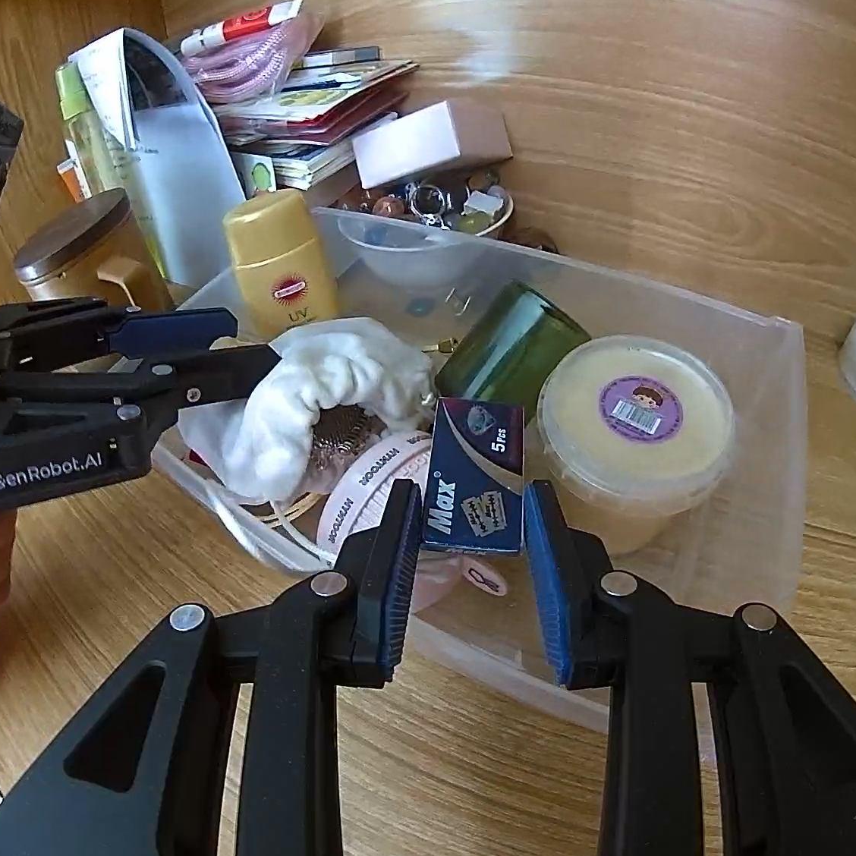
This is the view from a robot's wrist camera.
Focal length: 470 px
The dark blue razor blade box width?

My estimate is 2.6 centimetres.

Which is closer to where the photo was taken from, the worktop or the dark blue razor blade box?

The dark blue razor blade box is closer.

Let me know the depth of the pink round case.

Close to 13.4 centimetres.

